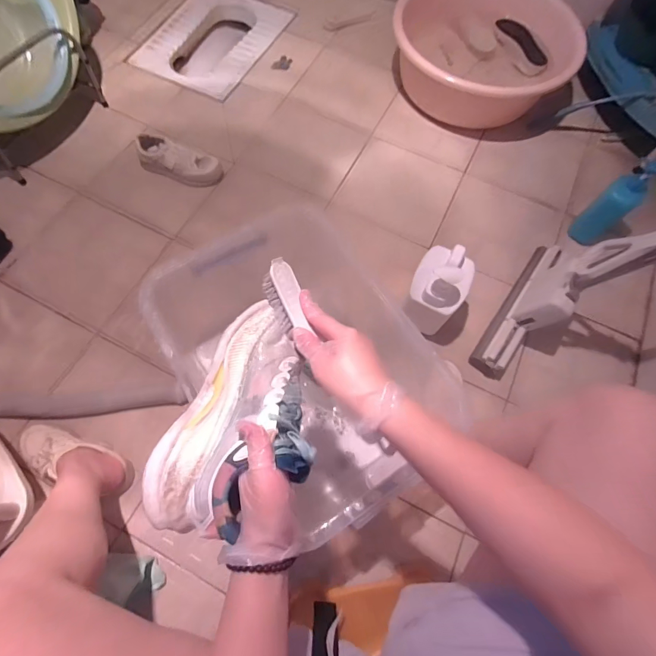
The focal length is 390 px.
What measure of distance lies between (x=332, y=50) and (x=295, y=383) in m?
1.319

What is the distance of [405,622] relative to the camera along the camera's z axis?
18.33 inches

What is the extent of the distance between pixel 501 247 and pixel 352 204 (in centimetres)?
41.5

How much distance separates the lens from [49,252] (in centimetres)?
96.0

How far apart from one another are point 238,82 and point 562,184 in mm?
1035

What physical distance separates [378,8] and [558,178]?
2.788 ft

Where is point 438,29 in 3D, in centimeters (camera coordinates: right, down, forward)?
(34.0, -93.3, 123.9)

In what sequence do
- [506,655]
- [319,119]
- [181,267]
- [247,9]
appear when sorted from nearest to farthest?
[506,655]
[181,267]
[319,119]
[247,9]

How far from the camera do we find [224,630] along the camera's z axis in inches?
11.94

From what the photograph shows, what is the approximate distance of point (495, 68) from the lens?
122.9 centimetres

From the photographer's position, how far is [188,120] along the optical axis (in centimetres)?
121.1

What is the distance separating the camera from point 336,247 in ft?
3.008

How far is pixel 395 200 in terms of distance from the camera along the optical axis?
110.7cm

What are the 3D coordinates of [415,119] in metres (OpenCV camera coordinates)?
(0.260, -0.631, 1.190)

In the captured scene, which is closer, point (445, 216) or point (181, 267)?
point (181, 267)

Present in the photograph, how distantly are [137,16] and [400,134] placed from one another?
0.994 m

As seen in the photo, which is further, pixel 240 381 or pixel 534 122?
pixel 534 122

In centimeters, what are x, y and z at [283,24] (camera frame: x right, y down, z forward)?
(-15.9, -105.4, 134.8)

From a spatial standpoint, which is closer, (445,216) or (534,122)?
(445,216)

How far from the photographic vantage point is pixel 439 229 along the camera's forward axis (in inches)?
42.64

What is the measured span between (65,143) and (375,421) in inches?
47.60

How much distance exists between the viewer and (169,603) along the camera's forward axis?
681 mm

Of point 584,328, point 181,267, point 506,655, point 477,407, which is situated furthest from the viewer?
point 584,328
